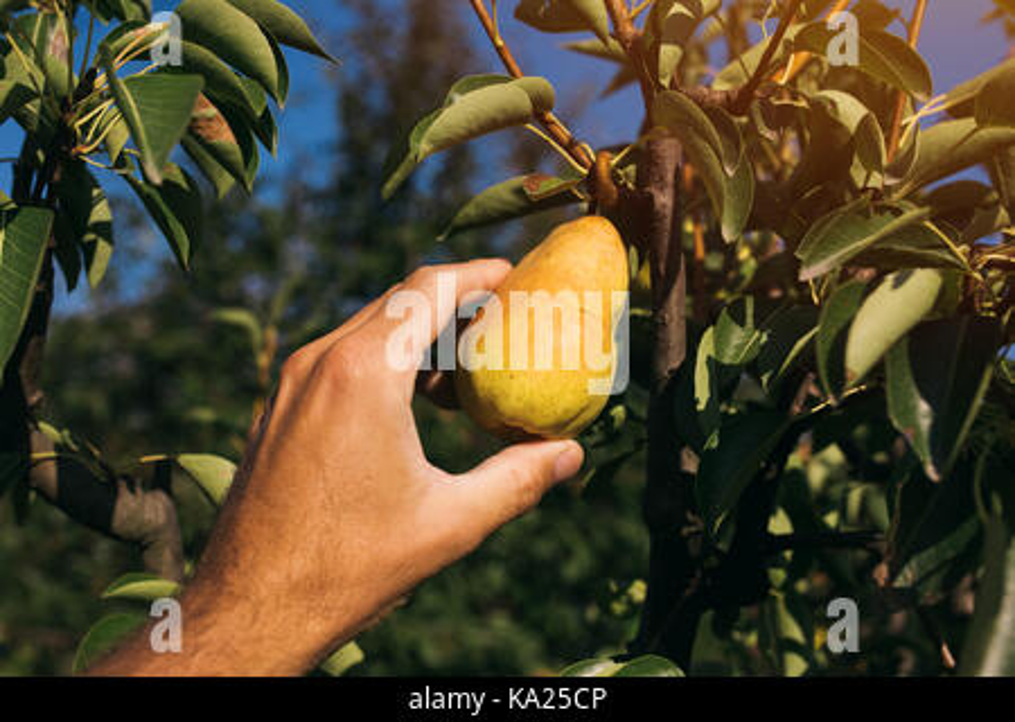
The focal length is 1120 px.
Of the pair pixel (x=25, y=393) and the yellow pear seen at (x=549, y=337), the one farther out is pixel (x=25, y=393).
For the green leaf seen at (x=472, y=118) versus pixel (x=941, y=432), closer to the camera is pixel (x=941, y=432).
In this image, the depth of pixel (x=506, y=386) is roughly 16.2 inches.
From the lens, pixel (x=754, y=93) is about 17.0 inches away.
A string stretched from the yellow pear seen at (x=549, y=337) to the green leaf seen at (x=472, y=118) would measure 3.4 inches.
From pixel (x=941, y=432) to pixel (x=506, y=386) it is 5.9 inches.
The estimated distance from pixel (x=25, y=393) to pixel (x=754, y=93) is 13.5 inches.
